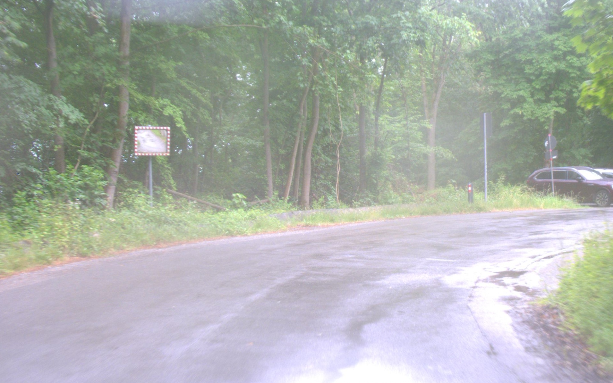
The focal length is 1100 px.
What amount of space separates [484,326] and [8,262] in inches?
284

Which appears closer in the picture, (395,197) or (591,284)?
(591,284)

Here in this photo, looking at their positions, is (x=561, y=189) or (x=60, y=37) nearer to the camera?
(x=60, y=37)

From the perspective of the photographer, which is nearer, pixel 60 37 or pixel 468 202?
pixel 60 37

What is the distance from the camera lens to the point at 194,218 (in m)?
24.7

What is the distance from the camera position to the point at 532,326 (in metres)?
11.4

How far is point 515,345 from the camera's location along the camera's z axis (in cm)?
1011

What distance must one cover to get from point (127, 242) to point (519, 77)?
1826 inches

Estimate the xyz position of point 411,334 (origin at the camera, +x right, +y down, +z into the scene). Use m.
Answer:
(1.01, 1.37, 10.60)

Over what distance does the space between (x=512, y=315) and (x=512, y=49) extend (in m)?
53.2

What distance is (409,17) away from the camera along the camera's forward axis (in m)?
36.7

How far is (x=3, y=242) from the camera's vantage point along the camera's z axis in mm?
16591

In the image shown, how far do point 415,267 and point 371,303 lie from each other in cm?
532

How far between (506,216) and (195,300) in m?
21.2

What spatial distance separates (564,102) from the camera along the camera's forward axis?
6014 centimetres

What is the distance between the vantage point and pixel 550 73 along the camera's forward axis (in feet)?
203

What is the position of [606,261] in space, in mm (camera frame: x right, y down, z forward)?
(3153, 733, 11572)

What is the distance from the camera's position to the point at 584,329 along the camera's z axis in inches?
398

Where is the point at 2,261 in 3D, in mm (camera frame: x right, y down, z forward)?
(-4133, 942, 14924)

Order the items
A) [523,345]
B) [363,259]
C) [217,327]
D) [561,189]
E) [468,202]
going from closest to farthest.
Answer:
[523,345] → [217,327] → [363,259] → [468,202] → [561,189]

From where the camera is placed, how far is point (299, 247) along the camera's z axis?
21.5 meters

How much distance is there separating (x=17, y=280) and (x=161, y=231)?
7803mm

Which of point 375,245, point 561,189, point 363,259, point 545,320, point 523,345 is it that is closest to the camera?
point 523,345
